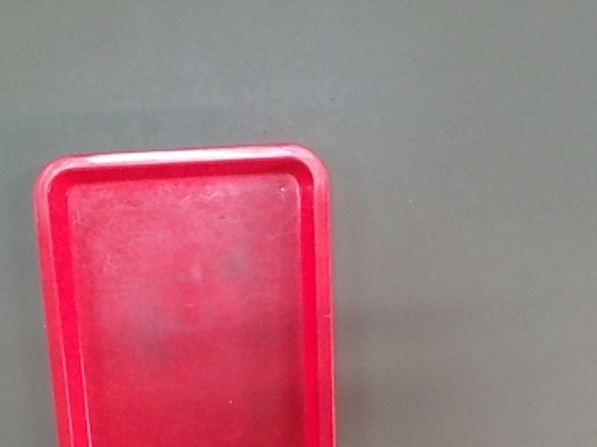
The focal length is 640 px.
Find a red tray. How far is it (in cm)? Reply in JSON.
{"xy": [185, 258], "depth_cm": 60.4}
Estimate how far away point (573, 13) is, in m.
0.560
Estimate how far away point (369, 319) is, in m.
0.613
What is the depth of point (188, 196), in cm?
59.4
